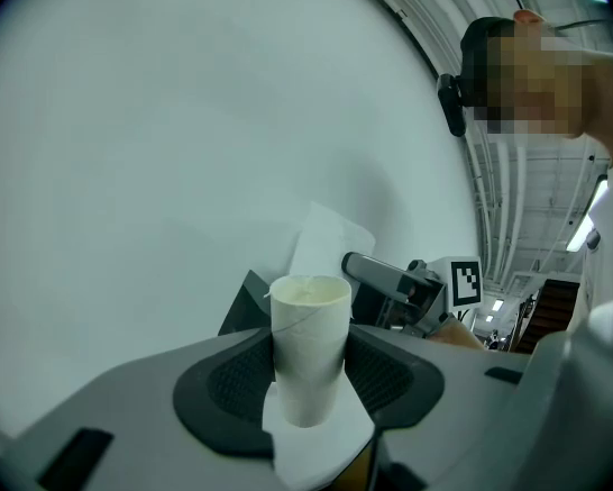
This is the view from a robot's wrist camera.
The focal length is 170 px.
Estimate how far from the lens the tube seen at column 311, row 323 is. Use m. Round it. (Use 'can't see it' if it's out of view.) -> About 0.07 metres.
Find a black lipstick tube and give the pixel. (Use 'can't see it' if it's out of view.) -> can't see it
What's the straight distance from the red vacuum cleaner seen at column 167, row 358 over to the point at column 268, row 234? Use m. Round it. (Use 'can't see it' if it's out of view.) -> can't see it
